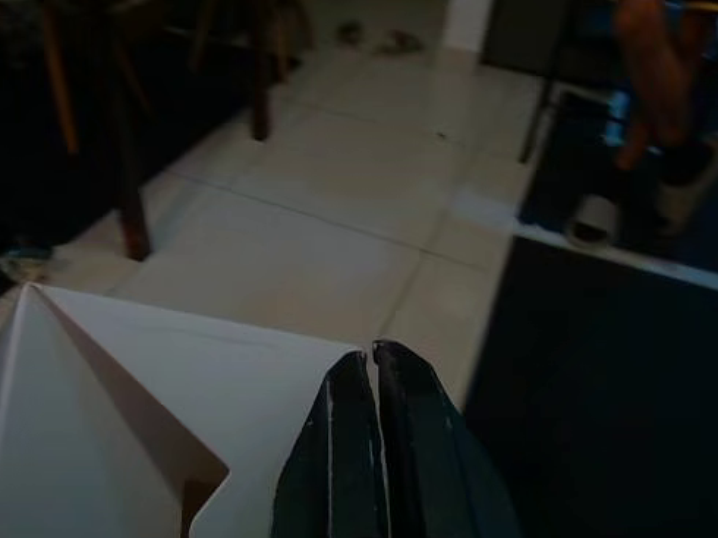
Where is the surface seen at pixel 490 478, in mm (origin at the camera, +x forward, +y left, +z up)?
(80, -17, -28)

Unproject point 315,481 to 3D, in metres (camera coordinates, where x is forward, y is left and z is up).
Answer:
(0.072, 0.005, -0.026)

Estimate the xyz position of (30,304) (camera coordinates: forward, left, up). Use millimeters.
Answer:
(133, 75, -8)

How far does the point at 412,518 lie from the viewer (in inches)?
2.78

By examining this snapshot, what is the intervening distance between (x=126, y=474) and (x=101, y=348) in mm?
29

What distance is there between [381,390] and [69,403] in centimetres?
7.4

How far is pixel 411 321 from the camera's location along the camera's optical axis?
1193 millimetres

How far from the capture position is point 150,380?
0.417 feet

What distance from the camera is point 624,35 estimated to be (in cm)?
120.8

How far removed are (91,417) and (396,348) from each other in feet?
0.232

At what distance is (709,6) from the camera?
1239 mm

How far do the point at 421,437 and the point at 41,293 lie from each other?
10.9 centimetres

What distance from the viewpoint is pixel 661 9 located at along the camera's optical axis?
46.68 inches

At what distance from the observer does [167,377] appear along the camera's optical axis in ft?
0.416

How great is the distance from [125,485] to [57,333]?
1.46 inches

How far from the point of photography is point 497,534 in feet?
0.232

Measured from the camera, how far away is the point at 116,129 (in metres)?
1.063
